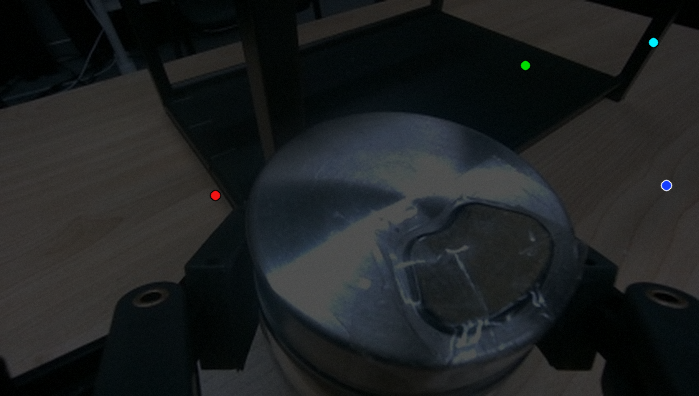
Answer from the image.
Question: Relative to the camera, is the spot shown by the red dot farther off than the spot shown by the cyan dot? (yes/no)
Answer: No.

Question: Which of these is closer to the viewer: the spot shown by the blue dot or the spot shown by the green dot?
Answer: The spot shown by the blue dot.

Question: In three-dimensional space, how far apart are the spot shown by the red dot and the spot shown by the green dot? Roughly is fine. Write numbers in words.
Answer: Twenty-six centimetres.

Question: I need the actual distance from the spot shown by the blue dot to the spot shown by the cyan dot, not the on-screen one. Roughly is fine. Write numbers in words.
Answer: Twelve centimetres.

